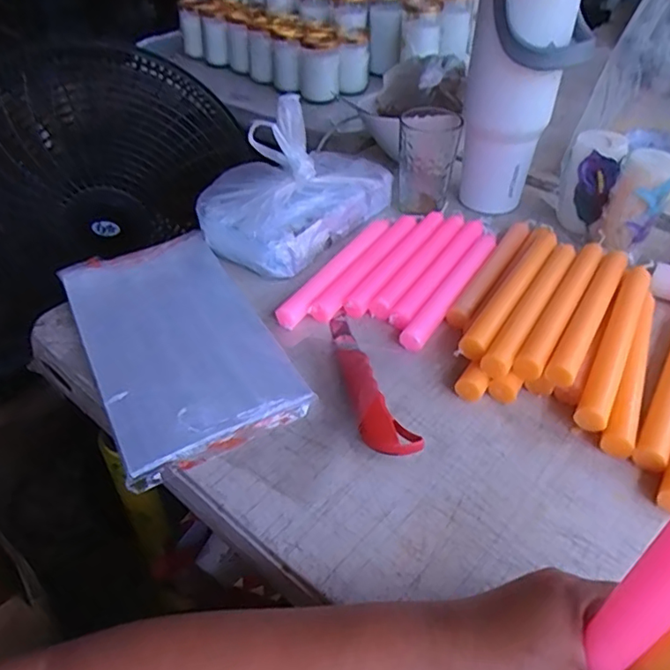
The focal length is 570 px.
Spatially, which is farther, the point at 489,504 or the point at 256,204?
the point at 256,204

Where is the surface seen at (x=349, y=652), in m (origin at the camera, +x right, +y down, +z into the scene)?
(0.007, 0.161, 0.286)

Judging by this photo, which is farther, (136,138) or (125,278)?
(136,138)

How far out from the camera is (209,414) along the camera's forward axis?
44.8 centimetres

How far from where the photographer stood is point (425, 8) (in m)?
0.954

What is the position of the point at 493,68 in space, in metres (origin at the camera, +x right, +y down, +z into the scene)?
(0.166, -0.281, 0.595)

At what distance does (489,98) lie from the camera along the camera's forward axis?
0.619m

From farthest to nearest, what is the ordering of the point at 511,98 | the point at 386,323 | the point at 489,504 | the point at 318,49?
the point at 318,49 > the point at 511,98 > the point at 386,323 > the point at 489,504

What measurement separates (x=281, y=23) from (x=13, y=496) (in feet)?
3.782

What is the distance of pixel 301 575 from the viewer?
366 millimetres

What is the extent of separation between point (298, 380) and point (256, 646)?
22.9 cm

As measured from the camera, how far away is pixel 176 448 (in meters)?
0.429

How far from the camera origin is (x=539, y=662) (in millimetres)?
272

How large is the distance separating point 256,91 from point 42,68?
47.1cm

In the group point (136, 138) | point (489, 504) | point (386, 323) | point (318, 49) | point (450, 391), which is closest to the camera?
point (489, 504)

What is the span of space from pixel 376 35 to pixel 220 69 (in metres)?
0.321

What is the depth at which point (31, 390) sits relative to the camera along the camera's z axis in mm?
1207

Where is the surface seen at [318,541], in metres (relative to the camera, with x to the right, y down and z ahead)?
(-0.011, 0.139, 0.380)

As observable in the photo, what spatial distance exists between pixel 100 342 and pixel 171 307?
73 mm

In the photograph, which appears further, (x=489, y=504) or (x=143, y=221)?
(x=143, y=221)

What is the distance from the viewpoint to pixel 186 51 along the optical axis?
1.127m

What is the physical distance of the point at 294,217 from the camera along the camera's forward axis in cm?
60.7

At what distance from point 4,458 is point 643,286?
1.278 m
